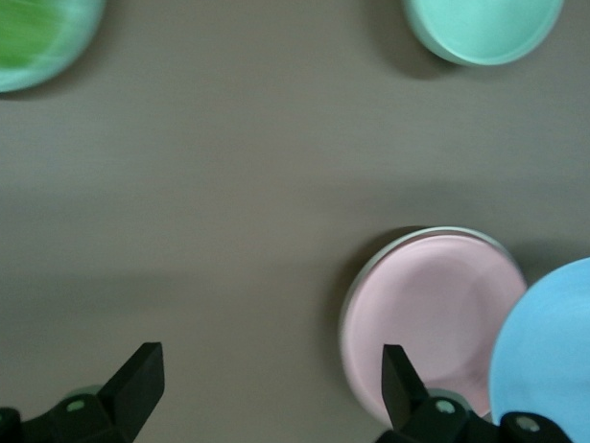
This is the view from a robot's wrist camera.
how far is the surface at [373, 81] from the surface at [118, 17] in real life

0.227 m.

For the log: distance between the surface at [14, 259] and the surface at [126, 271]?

0.094 m.

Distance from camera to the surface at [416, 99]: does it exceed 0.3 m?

Yep.

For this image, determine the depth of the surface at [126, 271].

0.339 m.

